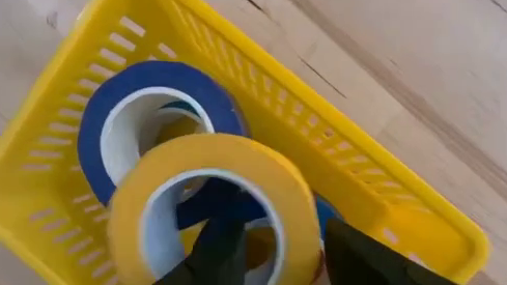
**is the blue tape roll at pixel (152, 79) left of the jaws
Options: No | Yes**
Yes

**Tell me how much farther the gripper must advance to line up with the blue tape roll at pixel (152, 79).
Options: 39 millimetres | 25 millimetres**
25 millimetres

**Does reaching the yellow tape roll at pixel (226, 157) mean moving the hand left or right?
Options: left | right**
left

